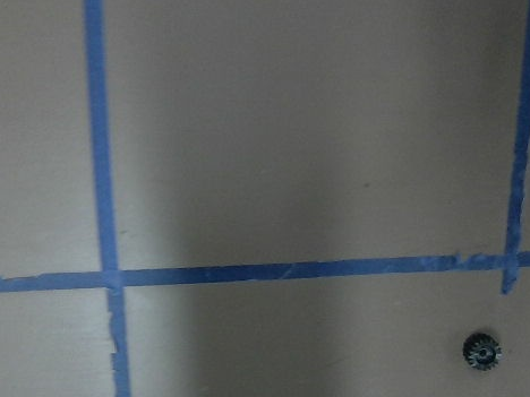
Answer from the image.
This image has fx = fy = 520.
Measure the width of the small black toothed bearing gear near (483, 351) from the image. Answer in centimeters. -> 2.5 cm
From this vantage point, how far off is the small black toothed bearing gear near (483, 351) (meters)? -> 0.337 m
